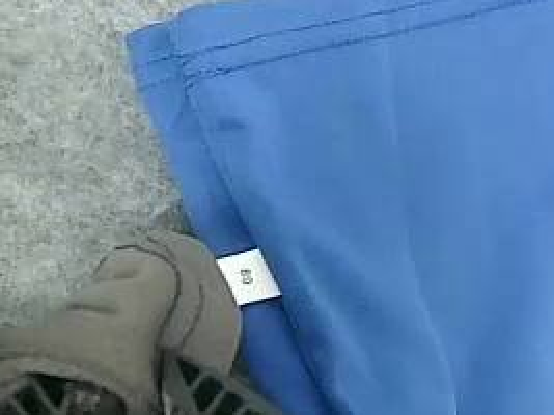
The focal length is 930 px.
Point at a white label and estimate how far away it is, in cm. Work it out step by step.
Position in the image: (245, 268)
Opposite edges: (239, 254), (259, 299)
Apparent span = √((259 − 239)² + (299 − 254)²) = 49 px
Real span ≈ 1.4 cm
Depth = focal length × real span / apparent span = 930 × 1.4 / 49 = 26.6 cm
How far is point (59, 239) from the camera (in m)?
0.25
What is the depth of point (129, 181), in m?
0.26
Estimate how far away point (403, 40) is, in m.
0.29
